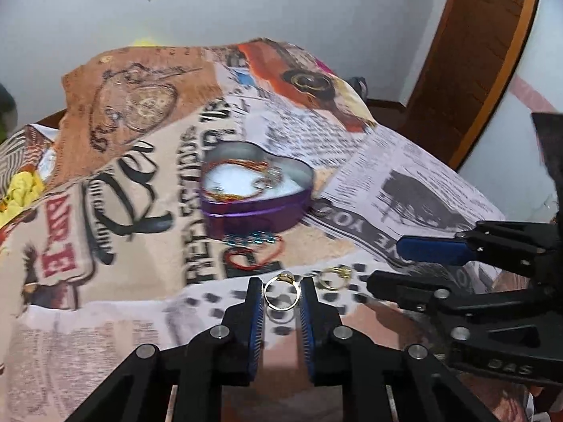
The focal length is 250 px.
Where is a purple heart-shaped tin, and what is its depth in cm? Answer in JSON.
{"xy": [256, 207], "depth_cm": 17.0}
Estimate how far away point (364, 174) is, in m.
0.261
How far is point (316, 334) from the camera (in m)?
0.079
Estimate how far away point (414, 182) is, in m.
0.261
